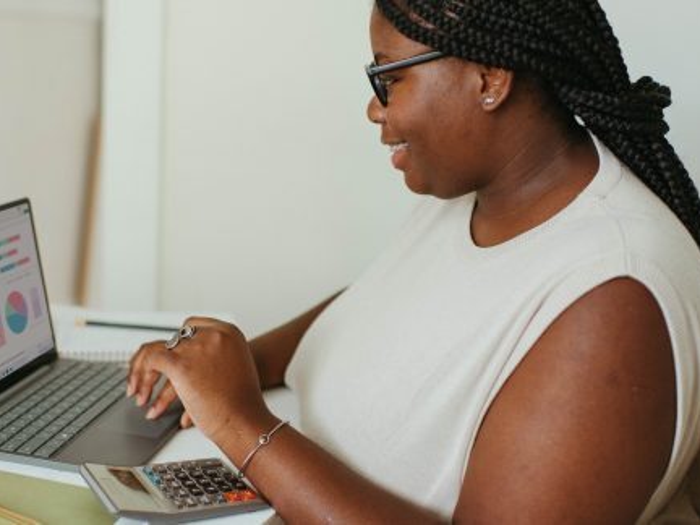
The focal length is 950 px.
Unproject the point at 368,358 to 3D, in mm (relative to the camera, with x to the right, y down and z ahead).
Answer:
(22, 113, 1120)

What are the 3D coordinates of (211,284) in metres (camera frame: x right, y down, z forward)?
(-0.31, 0.05, 2.15)

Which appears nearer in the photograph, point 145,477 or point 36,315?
point 145,477

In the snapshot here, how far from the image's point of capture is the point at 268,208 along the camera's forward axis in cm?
208

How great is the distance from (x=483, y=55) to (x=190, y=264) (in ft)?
4.21

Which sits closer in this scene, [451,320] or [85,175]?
[451,320]

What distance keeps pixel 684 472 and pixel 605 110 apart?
0.39 meters

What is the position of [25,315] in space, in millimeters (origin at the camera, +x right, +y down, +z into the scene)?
(-443, 72, 1291)

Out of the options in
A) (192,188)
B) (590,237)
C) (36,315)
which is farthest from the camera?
(192,188)

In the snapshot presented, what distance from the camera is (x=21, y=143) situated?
2103 millimetres

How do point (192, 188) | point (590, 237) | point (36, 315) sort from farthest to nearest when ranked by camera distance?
point (192, 188), point (36, 315), point (590, 237)

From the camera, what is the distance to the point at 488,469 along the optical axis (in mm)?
884

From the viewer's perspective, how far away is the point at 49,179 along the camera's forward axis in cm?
218

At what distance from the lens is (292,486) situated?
978 mm

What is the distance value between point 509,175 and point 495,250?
9 cm

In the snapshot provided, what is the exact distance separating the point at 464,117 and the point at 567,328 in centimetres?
28

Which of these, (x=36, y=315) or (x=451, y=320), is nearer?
(x=451, y=320)

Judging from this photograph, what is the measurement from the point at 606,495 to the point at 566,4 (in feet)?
1.66

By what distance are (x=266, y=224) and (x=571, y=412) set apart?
132 centimetres

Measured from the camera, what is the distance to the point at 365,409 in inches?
42.3

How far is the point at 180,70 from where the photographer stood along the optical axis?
2025 millimetres

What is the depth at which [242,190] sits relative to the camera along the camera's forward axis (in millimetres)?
2080

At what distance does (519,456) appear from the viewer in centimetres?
86
